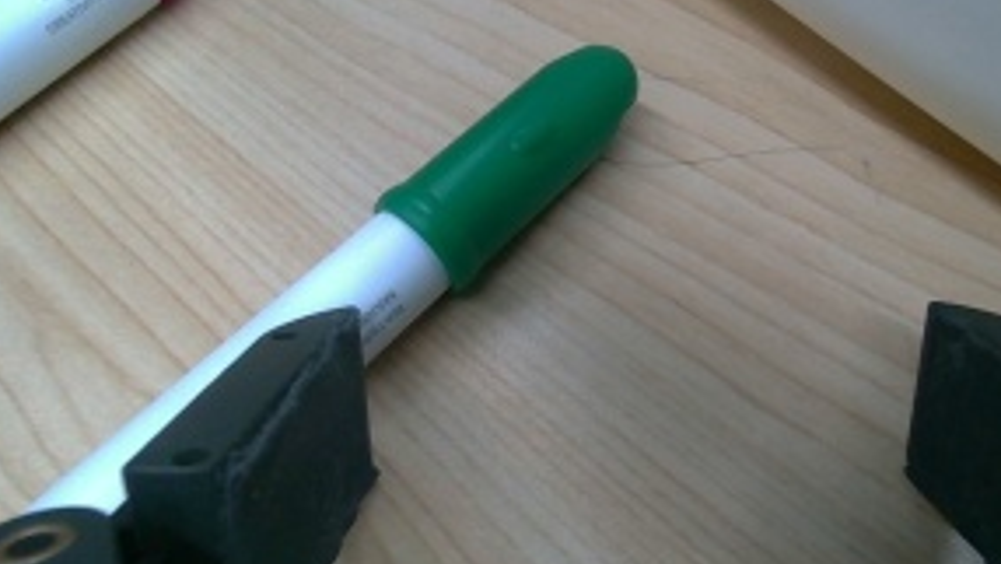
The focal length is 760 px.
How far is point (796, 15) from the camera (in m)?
0.139
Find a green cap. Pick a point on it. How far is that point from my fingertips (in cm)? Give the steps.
Where the fingertips would meet: at (636, 342), depth ≈ 11.2 cm
Green cap: at (509, 166), depth ≈ 11.2 cm
Forward = object depth − fingertip depth = 11.2 − 11.2 = 0.0 cm
Right of the fingertips ≈ -1.9 cm
Down from the fingertips ≈ -2.6 cm
Straight-line distance = √(forward² + right² + down²) = √(0.0² + (-1.9)² + (-2.6)²) = 3.2 cm
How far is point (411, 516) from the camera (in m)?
0.099
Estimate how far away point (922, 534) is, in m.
0.098
